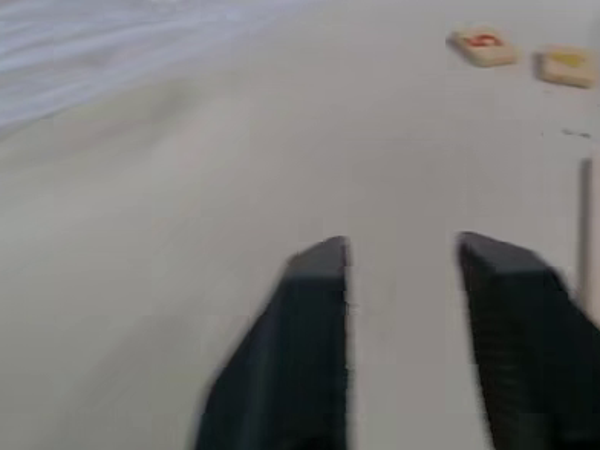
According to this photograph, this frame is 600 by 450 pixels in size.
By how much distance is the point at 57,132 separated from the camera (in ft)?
0.790

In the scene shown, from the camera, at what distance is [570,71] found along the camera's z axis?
31.0 centimetres

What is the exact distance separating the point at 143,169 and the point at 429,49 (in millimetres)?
179

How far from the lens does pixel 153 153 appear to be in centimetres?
23.8

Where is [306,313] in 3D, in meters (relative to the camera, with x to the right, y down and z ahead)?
(0.001, 0.011, 0.078)

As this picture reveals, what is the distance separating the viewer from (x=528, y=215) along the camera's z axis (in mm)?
225

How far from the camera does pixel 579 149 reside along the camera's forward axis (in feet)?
0.857

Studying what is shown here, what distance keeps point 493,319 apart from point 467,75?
252 millimetres

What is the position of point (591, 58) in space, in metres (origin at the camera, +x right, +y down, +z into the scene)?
(0.166, -0.095, 0.326)

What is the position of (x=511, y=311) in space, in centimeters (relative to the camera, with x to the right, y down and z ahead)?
(2.6, 1.1, 7.3)

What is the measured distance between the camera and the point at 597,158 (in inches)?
10.00

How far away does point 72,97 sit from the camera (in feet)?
0.847

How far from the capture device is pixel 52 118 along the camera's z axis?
24.6 centimetres

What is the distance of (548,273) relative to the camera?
0.079 metres
